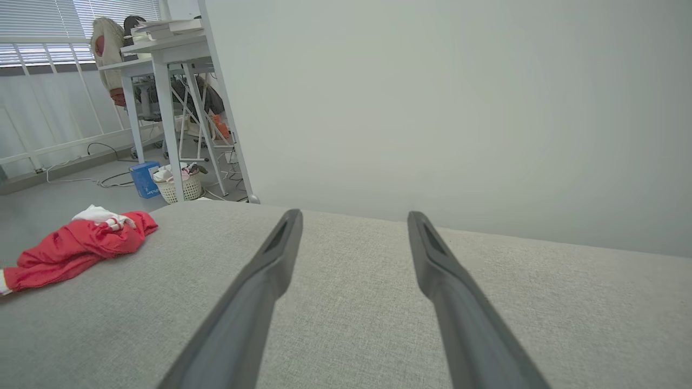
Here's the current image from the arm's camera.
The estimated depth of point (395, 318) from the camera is 26.1 cm.
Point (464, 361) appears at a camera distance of 5.8 cm.
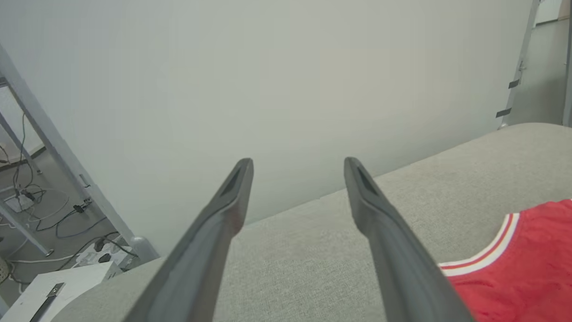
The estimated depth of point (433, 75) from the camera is 57.8 cm.
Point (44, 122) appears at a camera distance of 43.2 cm.
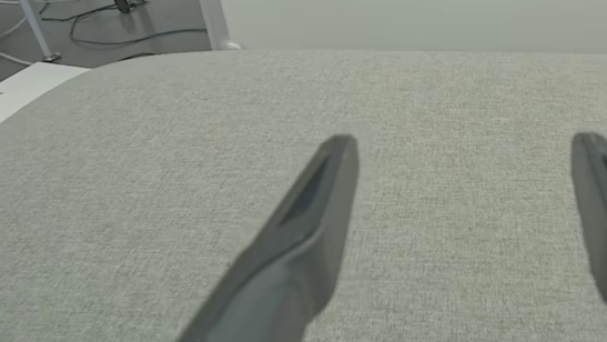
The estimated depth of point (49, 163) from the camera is 37.8 cm.
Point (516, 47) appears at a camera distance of 63.6 cm.
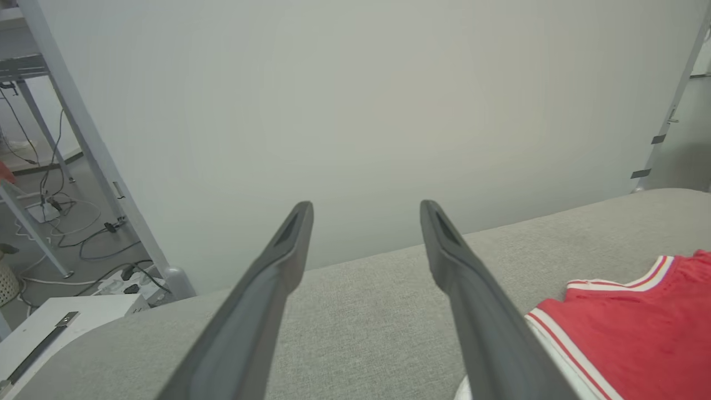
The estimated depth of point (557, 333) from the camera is 24.0 cm.
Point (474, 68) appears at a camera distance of 47.6 cm.
